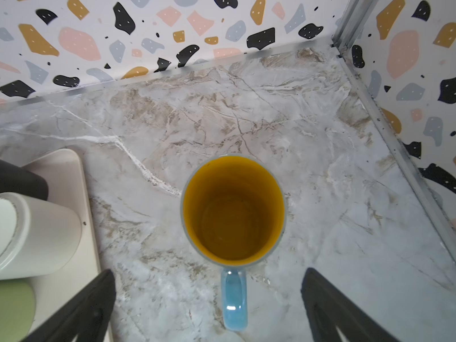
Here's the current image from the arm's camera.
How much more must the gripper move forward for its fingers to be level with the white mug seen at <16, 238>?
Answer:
7.6 cm.
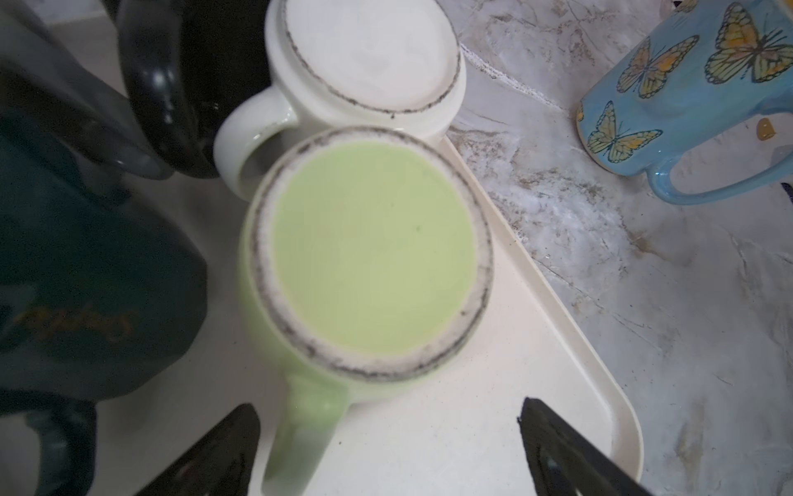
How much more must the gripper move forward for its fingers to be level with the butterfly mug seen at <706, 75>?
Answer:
13.4 cm.
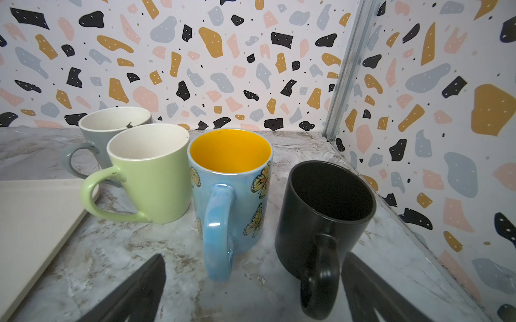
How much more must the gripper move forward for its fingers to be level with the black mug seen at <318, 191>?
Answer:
12.0 cm.
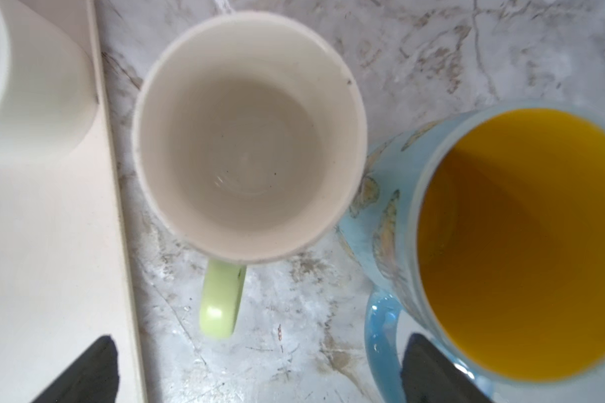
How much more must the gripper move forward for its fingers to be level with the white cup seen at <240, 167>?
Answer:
13.1 cm.
